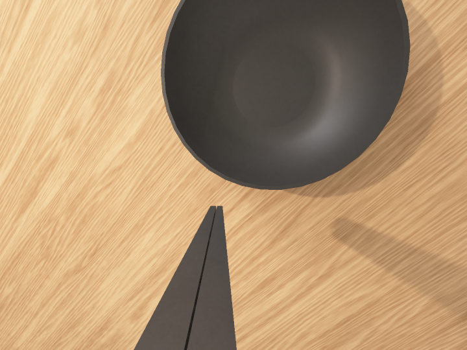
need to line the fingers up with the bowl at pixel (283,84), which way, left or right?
Right.
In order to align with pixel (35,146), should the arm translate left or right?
Left.
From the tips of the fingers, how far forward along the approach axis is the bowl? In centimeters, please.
9.2cm.
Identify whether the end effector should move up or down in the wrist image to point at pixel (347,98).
Up.
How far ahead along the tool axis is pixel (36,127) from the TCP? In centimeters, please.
14.7cm.
